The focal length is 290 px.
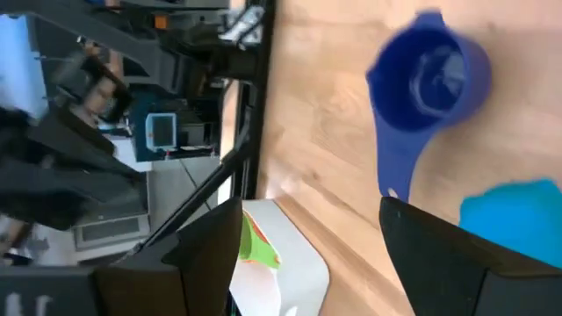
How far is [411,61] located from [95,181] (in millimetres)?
240

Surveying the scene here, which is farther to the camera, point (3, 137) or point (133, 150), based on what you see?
point (133, 150)

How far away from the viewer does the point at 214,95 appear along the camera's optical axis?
2.527 metres

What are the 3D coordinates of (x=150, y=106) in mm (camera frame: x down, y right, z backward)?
(-419, -1038, -2230)

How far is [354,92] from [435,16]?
0.406 ft

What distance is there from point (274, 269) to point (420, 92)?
271 millimetres

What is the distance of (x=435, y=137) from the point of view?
0.752ft

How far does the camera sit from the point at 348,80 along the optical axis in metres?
0.306

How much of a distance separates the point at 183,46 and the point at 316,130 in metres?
0.208

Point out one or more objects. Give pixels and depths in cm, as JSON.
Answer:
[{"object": "white basket", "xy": [294, 262], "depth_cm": 34.7}]

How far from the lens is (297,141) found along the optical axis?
39.8 centimetres

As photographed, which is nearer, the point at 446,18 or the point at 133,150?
the point at 446,18

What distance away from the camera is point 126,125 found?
7.246ft

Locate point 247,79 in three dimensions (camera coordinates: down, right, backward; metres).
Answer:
(-0.126, -0.055, -0.444)

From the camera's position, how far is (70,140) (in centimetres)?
18.5

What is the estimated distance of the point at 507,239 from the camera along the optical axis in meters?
0.163

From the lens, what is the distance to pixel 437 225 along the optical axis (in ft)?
0.255

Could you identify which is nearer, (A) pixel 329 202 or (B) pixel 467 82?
(B) pixel 467 82
